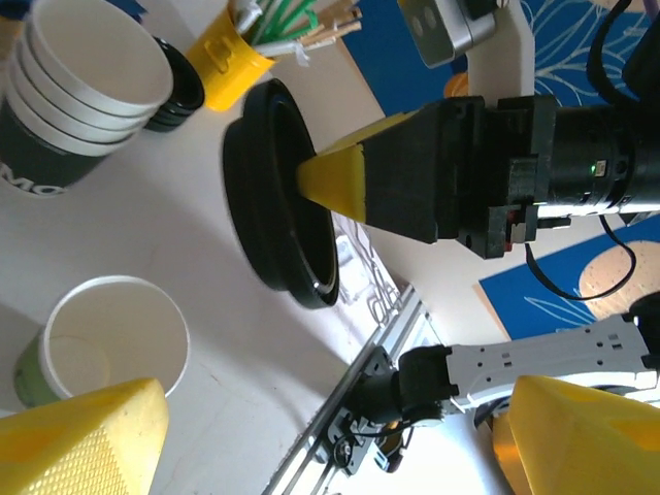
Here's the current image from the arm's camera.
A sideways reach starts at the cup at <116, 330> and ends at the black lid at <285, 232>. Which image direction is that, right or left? right
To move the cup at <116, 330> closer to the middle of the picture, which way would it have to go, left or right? right
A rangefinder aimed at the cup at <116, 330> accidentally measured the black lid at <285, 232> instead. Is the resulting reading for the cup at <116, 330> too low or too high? too low
